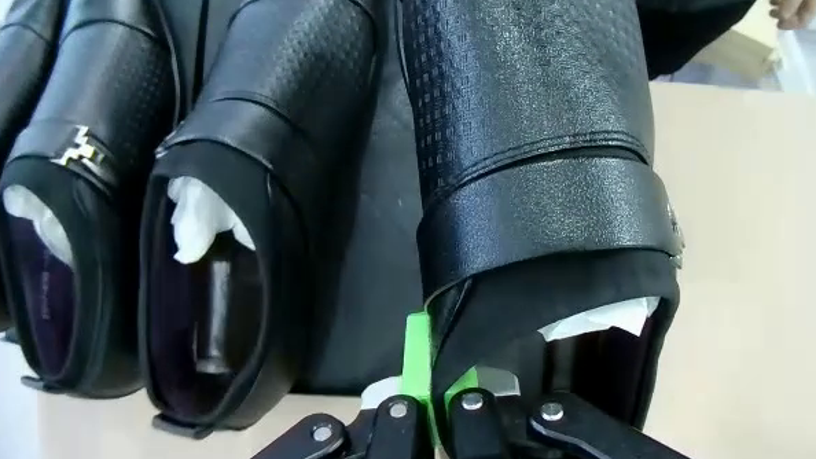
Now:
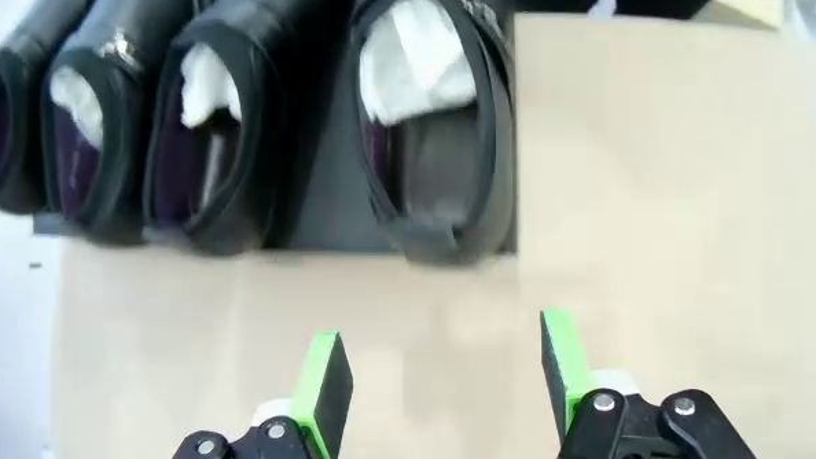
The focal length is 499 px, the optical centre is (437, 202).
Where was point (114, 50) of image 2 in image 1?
[78, 157]
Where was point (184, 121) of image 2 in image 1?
[178, 258]
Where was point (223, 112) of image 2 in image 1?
[225, 235]
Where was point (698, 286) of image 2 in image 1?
[748, 378]
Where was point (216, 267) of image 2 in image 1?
hidden
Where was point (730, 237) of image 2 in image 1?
[780, 324]
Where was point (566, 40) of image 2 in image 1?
hidden
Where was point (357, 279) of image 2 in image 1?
hidden
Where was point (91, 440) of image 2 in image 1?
out of view
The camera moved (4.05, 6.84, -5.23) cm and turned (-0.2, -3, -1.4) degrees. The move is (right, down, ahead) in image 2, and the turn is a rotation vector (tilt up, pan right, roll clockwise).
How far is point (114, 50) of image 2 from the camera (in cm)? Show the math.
Match in image 1: (78, 157)
Lens distortion: too large to triangulate
Depth: about 25.6 cm
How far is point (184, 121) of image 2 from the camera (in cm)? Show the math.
Match in image 1: (178, 258)
Lens distortion: too large to triangulate
Depth: about 26.5 cm
